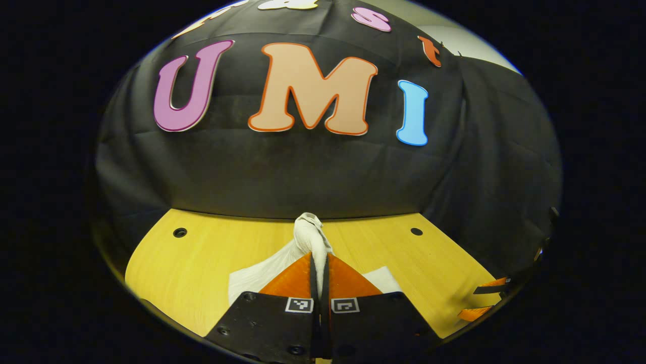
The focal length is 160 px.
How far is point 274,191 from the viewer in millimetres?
471

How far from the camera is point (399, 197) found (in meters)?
0.596

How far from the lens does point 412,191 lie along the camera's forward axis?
600mm

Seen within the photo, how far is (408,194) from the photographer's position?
601 mm

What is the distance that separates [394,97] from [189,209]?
2.706 feet

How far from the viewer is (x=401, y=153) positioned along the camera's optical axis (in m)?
0.510

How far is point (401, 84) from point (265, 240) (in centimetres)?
71.5

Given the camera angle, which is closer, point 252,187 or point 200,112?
point 200,112

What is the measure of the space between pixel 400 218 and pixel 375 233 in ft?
0.582

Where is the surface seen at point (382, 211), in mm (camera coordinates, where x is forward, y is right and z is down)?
(608, 238, 115)

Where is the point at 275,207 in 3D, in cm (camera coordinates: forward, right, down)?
(49.6, -15.2, 7.7)

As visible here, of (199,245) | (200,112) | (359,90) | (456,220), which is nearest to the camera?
(200,112)

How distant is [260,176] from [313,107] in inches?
10.19

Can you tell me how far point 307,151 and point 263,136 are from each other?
129 mm

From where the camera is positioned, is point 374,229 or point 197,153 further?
point 374,229

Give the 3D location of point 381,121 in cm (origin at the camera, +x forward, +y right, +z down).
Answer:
(44.7, 18.5, -22.8)

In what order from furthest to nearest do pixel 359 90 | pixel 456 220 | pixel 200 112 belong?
1. pixel 456 220
2. pixel 359 90
3. pixel 200 112

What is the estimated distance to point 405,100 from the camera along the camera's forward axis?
428 millimetres

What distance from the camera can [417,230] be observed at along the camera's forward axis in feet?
1.709

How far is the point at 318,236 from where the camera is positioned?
0.161 metres

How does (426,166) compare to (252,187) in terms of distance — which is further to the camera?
(426,166)

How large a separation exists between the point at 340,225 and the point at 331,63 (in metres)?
0.580

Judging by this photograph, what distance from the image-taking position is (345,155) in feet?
1.544
